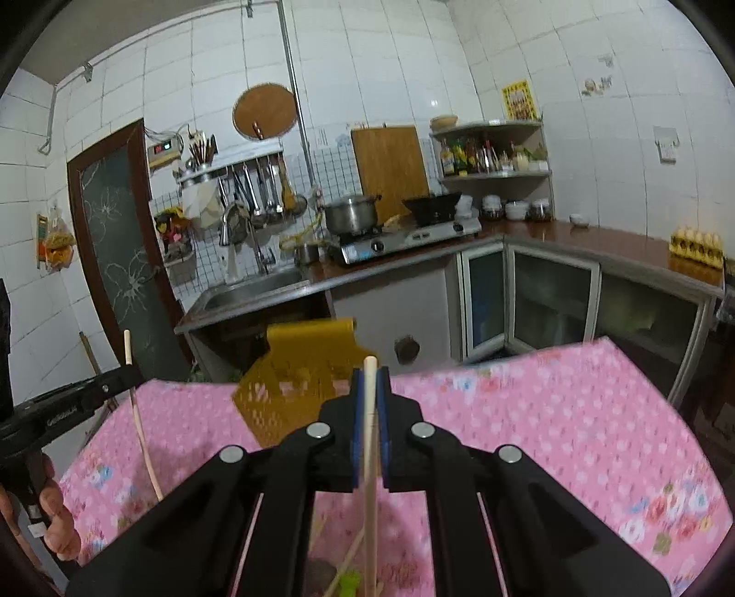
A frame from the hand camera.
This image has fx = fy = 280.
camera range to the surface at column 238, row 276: 139 cm
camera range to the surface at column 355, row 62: 128 cm
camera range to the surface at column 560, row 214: 139 cm
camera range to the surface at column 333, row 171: 146 cm
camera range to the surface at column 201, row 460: 32 cm
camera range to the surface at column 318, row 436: 7 cm
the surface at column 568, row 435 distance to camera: 25 cm
